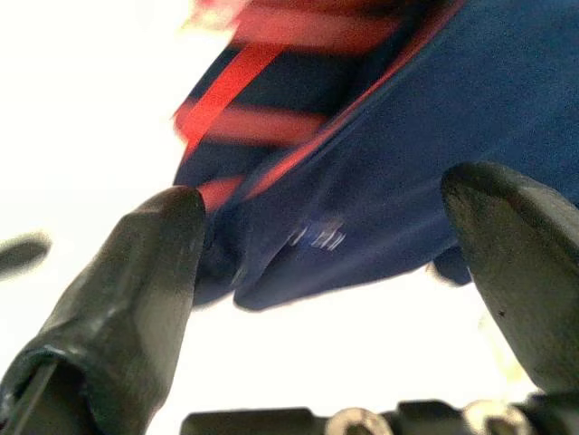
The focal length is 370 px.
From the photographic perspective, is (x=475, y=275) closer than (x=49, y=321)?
No

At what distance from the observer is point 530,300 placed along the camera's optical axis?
0.07m

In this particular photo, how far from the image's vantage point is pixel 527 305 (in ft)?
0.24

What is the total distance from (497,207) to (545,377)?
34 mm

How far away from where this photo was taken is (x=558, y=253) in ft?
0.20

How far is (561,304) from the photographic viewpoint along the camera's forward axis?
6.4cm

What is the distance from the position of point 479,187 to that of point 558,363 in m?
0.04

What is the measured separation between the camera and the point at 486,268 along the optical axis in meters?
0.09

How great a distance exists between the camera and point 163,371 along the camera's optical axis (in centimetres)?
6.7

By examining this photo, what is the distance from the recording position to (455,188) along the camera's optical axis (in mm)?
97

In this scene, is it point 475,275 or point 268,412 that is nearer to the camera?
point 268,412

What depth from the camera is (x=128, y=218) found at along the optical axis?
0.07 metres

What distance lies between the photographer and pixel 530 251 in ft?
0.23

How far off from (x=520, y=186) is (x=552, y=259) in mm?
19

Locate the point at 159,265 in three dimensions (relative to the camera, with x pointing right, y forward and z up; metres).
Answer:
(-0.023, 0.064, -0.009)

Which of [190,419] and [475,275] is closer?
[190,419]

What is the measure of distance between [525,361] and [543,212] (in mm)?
31

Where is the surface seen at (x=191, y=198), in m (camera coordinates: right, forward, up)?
(-0.024, 0.090, 0.004)

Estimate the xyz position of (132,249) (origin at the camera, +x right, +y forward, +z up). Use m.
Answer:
(-0.027, 0.063, -0.006)
